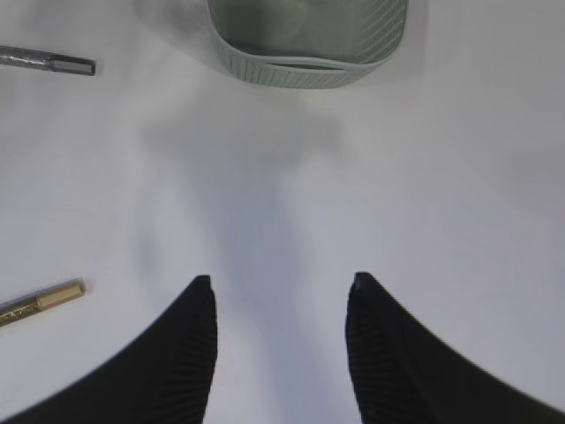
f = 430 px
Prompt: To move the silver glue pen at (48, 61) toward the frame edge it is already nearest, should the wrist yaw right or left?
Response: right

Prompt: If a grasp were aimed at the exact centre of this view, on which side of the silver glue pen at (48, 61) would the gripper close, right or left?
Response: right

